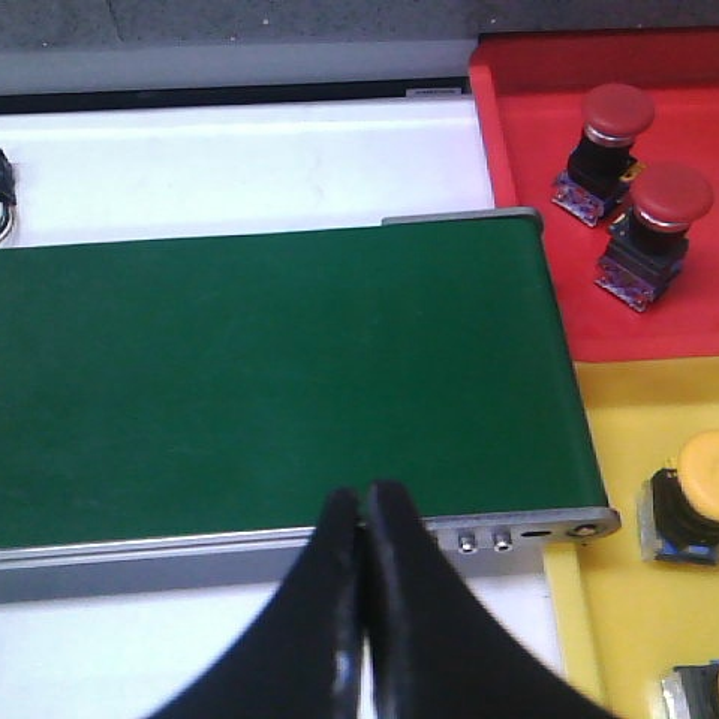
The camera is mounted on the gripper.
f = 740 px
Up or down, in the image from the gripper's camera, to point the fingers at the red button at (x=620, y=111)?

up

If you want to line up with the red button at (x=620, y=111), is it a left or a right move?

right

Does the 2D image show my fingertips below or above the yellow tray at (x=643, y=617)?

above

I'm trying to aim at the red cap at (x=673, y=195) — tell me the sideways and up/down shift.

right: 5.7 inches, then up: 0.5 inches

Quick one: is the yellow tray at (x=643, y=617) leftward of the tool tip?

no

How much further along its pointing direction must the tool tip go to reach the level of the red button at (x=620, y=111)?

12.1 inches

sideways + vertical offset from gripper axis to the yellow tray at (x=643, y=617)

right: 4.7 inches, then down: 6.1 inches

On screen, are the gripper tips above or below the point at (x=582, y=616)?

above

